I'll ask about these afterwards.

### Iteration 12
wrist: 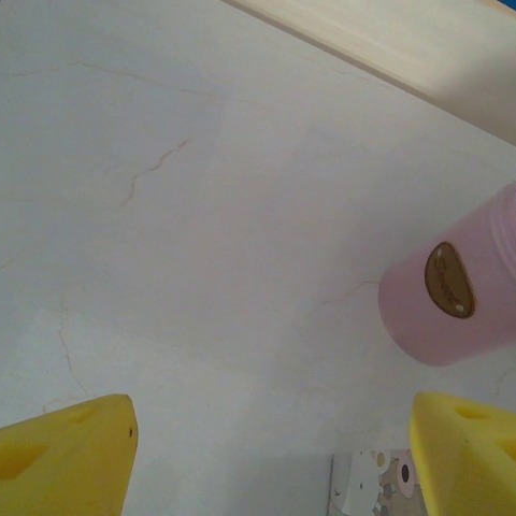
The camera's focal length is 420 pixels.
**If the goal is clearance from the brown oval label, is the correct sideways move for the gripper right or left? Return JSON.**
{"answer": "left"}

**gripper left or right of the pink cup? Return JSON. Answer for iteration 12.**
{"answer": "left"}


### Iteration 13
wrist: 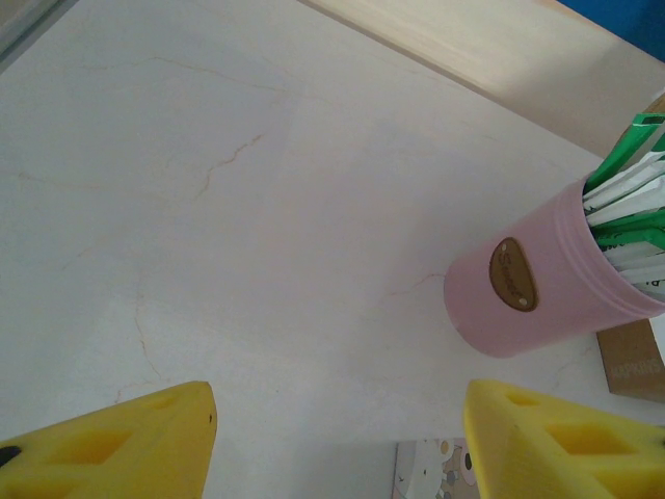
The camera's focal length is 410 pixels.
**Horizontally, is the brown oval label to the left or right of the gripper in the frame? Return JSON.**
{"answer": "right"}

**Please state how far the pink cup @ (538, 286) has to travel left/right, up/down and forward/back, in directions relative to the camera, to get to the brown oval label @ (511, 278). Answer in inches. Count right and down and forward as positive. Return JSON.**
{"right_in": -0.4, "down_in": -0.2, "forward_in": 0.7}

